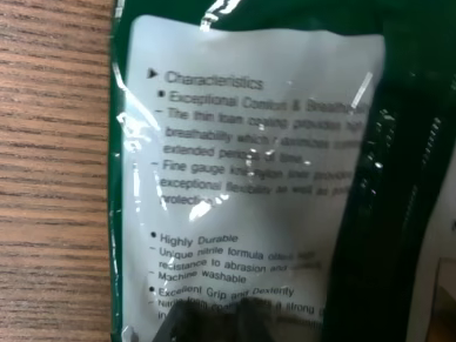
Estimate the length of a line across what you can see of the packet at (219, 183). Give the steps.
Actual size ≈ 5.2 cm
Edge pixels: (108, 183), (349, 183)
Size in the image = 349 − 108 = 241 px
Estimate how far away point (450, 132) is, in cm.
7.9
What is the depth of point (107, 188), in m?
0.088
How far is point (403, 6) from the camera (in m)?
0.075
